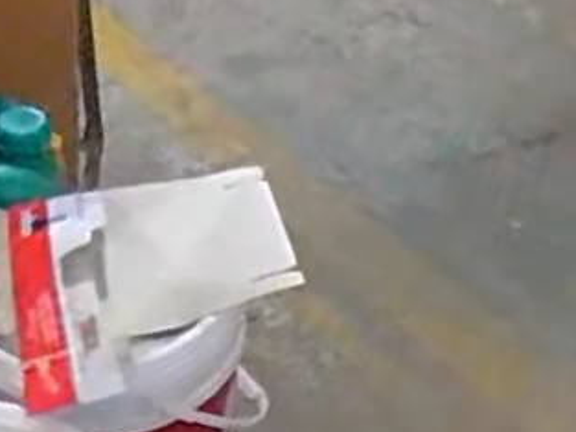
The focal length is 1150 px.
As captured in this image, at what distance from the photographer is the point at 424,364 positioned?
79.60 inches

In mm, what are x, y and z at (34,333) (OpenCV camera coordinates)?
(-253, 118, 1181)

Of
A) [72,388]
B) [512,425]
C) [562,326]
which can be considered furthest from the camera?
[562,326]

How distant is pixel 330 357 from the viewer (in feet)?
6.649

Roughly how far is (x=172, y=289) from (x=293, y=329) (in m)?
0.813

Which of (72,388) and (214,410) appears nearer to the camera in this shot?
(72,388)

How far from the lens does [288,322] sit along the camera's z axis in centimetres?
208.0

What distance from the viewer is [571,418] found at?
74.87 inches

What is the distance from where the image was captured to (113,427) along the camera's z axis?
117.5 cm

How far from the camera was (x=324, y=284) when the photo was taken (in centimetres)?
220.8

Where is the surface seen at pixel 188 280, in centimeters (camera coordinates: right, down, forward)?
(-10.9, 7.1, 128.8)

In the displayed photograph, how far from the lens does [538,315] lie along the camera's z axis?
216.0 cm

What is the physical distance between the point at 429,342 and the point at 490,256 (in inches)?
12.01

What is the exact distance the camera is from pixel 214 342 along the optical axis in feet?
3.999

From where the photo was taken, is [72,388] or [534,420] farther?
[534,420]

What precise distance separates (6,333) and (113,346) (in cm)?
10.8

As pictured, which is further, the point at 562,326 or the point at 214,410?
the point at 562,326

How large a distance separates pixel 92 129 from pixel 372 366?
37.15 inches

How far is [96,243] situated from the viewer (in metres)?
1.287

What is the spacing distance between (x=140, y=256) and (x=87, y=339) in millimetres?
151

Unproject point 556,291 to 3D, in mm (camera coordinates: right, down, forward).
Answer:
(520, 147, 2211)

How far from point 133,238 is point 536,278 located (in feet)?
3.688

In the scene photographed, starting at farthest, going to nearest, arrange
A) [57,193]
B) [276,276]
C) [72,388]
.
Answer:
[57,193] → [276,276] → [72,388]
